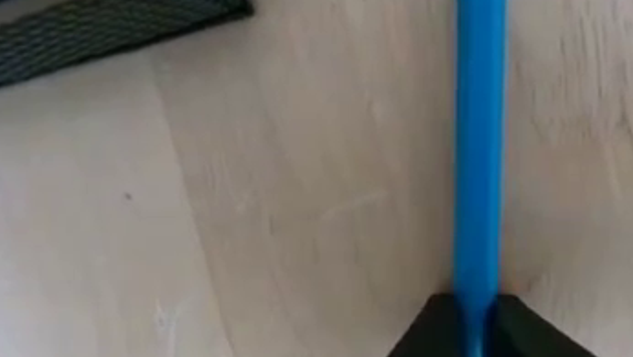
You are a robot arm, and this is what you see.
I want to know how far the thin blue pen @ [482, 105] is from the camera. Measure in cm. The depth is 8.7 centimeters.
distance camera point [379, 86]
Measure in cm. Roughly 8.9 centimeters.
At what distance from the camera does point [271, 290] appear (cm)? Approximately 10.1 centimeters.
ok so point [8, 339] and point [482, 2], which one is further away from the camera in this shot That would be point [8, 339].
